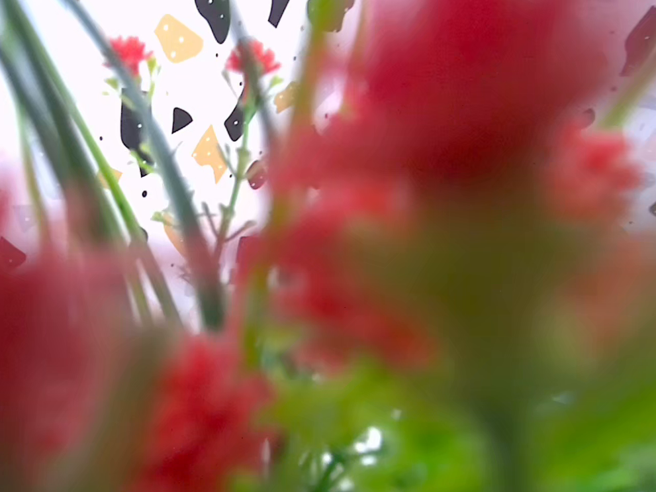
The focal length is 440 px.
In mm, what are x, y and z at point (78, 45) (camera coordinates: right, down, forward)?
(-154, -116, 263)

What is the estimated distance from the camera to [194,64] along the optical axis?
34.3 centimetres

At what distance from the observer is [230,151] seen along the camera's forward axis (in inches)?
15.88

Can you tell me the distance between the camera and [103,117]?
292 mm

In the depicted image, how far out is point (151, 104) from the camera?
0.322 meters

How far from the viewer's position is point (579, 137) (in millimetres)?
148

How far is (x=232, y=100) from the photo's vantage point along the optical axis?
385 mm

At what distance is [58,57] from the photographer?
25.4 cm

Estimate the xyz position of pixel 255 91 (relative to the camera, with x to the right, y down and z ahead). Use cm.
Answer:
(-6.6, -12.4, 40.0)

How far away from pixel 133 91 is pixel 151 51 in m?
0.028

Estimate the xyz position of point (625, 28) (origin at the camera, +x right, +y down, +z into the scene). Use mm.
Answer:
(290, -202, 562)

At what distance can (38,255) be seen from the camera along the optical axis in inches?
4.34

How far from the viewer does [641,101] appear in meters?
0.574
